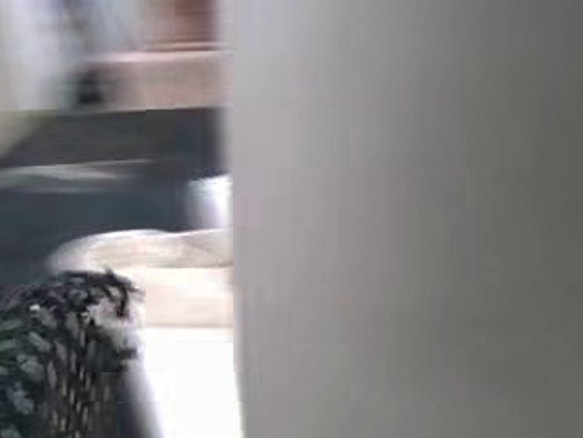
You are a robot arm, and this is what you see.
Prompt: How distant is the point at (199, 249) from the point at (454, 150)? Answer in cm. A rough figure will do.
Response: 32

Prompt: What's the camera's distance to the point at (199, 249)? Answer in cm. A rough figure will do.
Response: 37

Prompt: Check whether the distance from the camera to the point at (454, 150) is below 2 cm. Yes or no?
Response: No

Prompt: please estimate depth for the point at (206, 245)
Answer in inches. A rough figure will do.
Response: 15

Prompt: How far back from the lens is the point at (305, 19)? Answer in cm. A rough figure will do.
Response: 5

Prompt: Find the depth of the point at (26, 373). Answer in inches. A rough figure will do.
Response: 3

